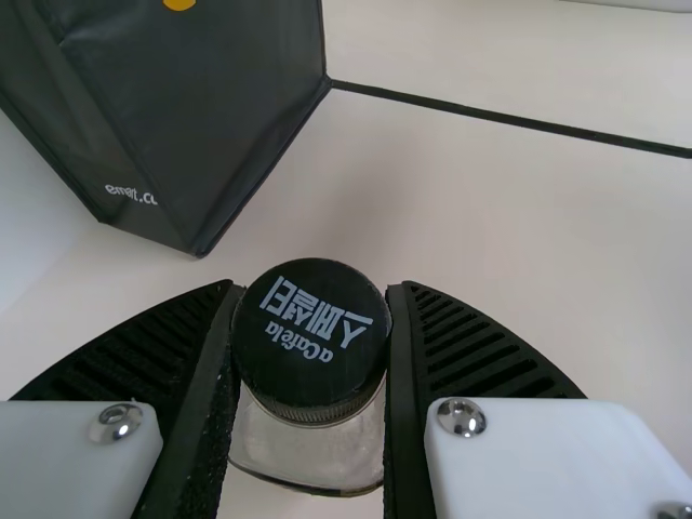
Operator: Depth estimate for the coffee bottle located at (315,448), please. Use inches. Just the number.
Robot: 4.5
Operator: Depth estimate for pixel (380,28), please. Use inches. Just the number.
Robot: 23.5
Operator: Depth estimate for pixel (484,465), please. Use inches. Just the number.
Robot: 2.4
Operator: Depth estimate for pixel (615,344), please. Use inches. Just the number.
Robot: 12.2
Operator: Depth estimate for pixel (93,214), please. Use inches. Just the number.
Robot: 16.0
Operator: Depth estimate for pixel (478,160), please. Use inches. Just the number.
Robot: 16.9
